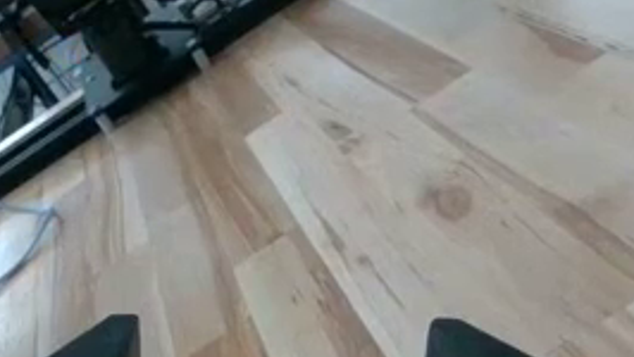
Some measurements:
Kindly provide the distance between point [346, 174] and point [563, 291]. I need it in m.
0.169m.
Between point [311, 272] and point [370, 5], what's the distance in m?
0.312m.
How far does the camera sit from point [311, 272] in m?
0.385m.
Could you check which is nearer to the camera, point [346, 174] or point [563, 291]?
Point [563, 291].
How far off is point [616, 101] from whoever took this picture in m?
0.380m.
